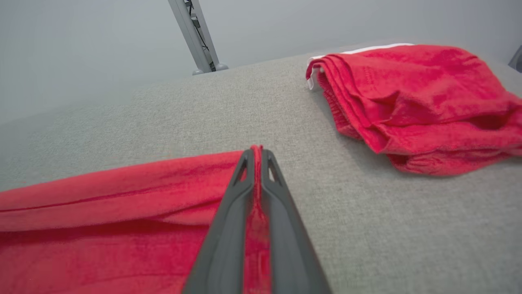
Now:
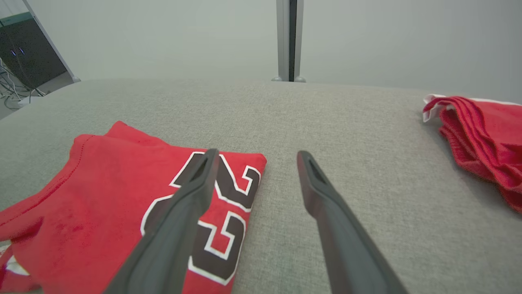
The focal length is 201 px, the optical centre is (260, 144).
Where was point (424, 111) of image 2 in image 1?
[307, 78]
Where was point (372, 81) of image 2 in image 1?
[292, 50]
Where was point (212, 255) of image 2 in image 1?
out of view
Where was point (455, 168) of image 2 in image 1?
[338, 136]
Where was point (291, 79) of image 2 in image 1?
[213, 68]
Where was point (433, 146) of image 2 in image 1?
[318, 116]
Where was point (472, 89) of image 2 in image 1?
[385, 35]
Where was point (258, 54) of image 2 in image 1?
[167, 51]
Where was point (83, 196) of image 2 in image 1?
out of view
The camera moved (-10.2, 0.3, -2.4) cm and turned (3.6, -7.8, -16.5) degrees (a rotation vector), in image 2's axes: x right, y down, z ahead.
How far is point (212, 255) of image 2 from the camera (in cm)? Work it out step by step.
Match in image 1: out of view, so can't triangulate
Estimated depth ≈ 12.7 cm
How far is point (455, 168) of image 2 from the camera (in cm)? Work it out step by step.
Match in image 1: (338, 136)
Lens distortion: too large to triangulate
Estimated depth ≈ 19.0 cm
